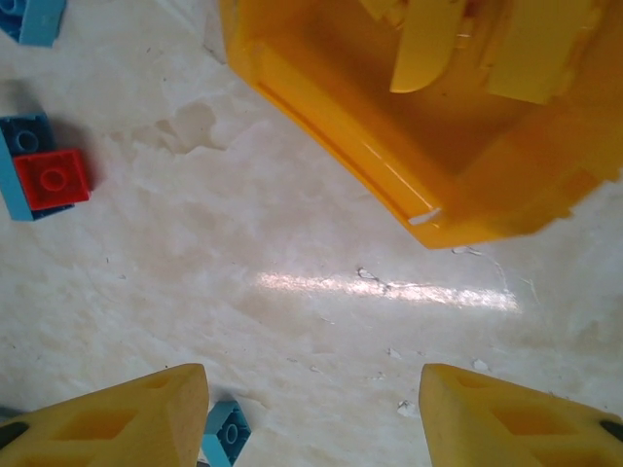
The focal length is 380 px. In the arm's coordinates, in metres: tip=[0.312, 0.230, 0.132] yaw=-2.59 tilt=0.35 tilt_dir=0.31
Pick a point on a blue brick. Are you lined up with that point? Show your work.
Blue brick: at (228, 435)
Where the gripper would land: (390, 225)
Gap right in the picture ≈ -0.105 m
Gap up in the picture ≈ -0.171 m
Picture right, in the arm's axes = (cos(yaw), sin(yaw)) = (cos(-2.59), sin(-2.59)) = (-0.852, -0.524)
Picture up, in the arm's axes = (-sin(yaw), cos(yaw)) = (0.524, -0.852)
Move = gap right * picture right + gap up * picture up = -0.105 * (-0.852, -0.524) + (-0.171) * (0.524, -0.852) = (0.000, 0.201) m
Target = tip + move = (0.312, 0.230) + (0.000, 0.201) = (0.312, 0.431) m
Distance to move = sqrt(0.000^2 + 0.201^2) = 0.201 m
Lined up (within 0.02 m)? 0.201 >= 0.02, so no
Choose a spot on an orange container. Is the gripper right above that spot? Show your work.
Orange container: at (340, 125)
Where the gripper would land: (390, 225)
Gap right in the picture ≈ -0.016 m
Gap up in the picture ≈ 0.054 m
Picture right, in the arm's axes = (cos(yaw), sin(yaw)) = (cos(-2.59), sin(-2.59)) = (-0.852, -0.524)
Picture up, in the arm's axes = (-sin(yaw), cos(yaw)) = (0.524, -0.852)
Move = gap right * picture right + gap up * picture up = -0.016 * (-0.852, -0.524) + 0.054 * (0.524, -0.852) = (0.042, -0.038) m
Target = tip + move = (0.312, 0.230) + (0.042, -0.038) = (0.354, 0.192) m
Distance to move = sqrt(0.042^2 + (-0.038)^2) = 0.057 m
Lined up (within 0.02 m)? 0.057 >= 0.02, so no
